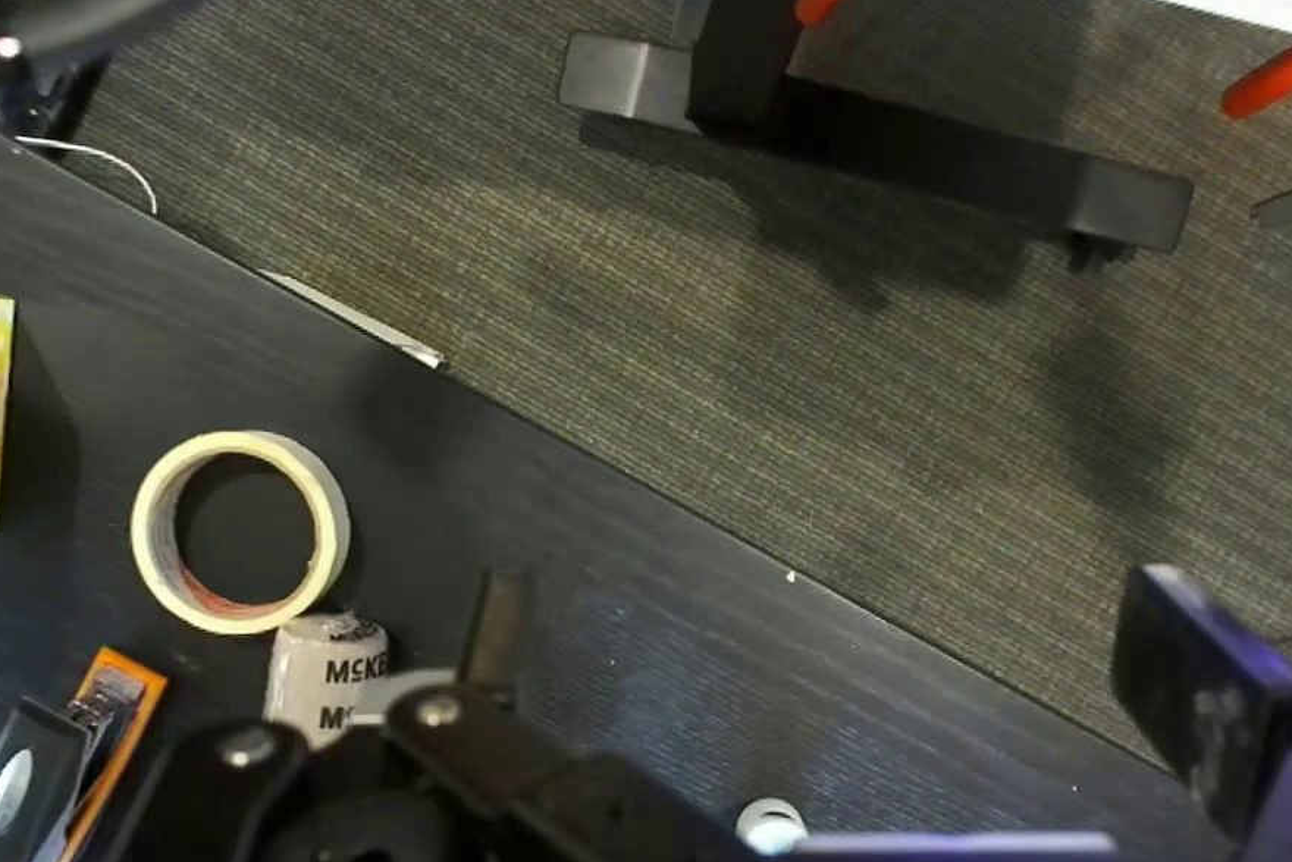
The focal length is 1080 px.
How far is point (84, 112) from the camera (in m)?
1.222
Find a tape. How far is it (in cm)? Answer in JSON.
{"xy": [231, 617], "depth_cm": 50.0}
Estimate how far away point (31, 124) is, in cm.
120.5
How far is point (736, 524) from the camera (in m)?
1.248
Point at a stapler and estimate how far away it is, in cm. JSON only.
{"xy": [60, 754], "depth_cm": 44.5}
